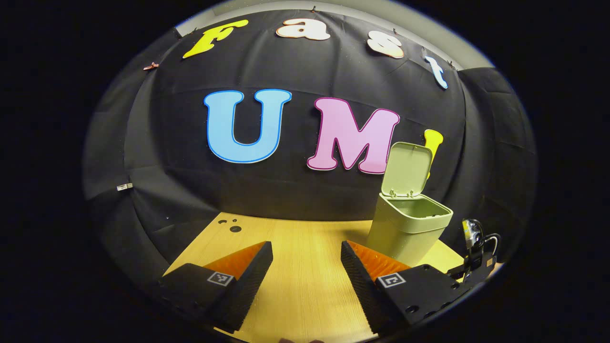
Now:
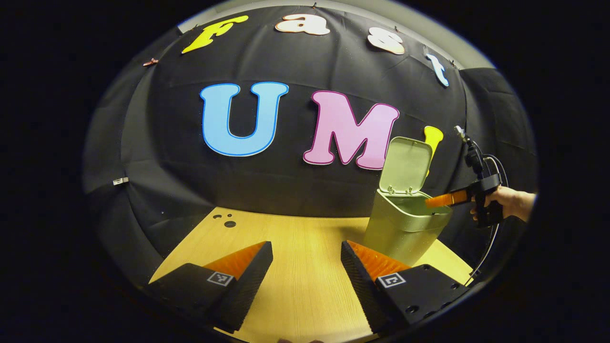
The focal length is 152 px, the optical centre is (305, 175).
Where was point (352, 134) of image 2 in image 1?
[355, 140]
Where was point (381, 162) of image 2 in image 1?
[383, 167]
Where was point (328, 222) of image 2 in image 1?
[331, 226]
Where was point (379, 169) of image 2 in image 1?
[381, 174]
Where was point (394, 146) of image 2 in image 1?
[395, 151]
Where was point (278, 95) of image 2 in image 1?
[282, 103]
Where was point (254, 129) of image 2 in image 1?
[258, 136]
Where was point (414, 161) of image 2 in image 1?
[415, 165]
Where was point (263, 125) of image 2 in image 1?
[267, 132]
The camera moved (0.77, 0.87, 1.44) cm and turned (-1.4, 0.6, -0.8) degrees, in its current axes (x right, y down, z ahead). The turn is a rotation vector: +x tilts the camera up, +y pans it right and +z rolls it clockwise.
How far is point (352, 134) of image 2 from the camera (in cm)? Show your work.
Same point in image 1: (355, 140)
Lens distortion: too large to triangulate
Estimated depth ≈ 49.2 cm
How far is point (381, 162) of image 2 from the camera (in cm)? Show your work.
Same point in image 1: (383, 167)
Lens distortion: too large to triangulate
Estimated depth ≈ 54.5 cm
